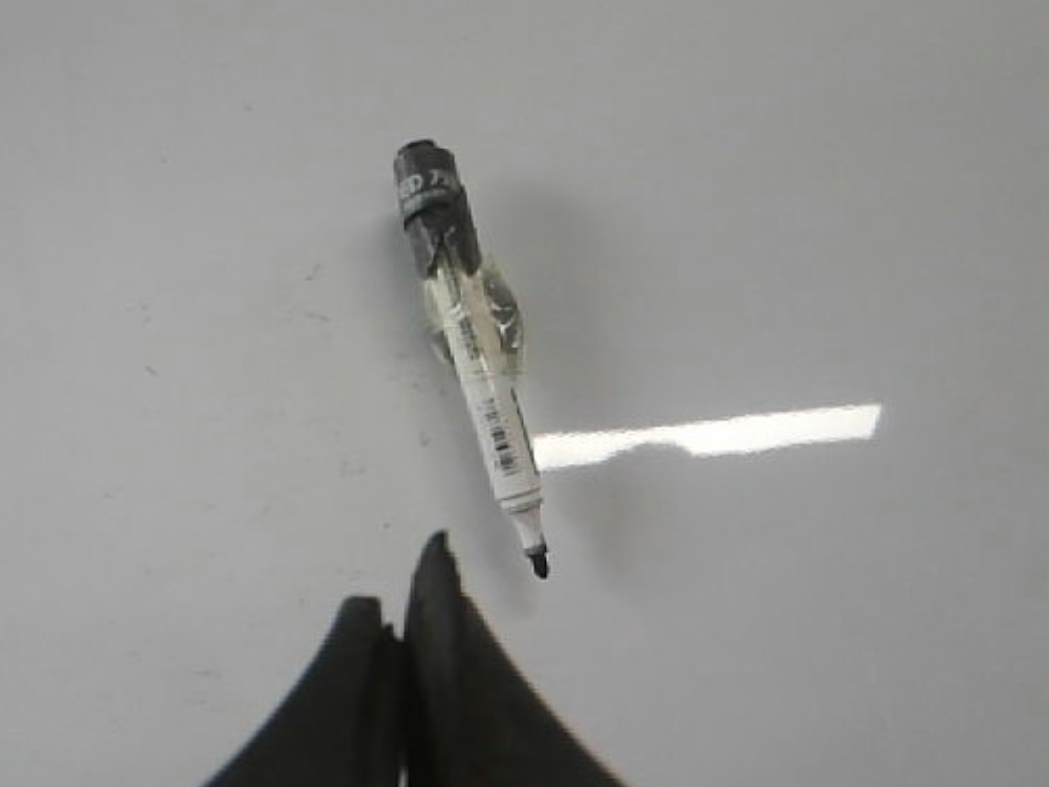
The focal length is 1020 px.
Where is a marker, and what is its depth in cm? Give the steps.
Pixel: (467, 298)
Endpoints: (428, 142), (540, 575)
Size in the image = √((540 - 428)² + (575 - 142)²) = 447 px
Physical size ≈ 13.6 cm
Depth = focal length × physical size / size in the image = 1020 × 13.6 / 447 = 31.0 cm
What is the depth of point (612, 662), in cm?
32.4
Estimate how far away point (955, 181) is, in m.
0.33
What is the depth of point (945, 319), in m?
0.33
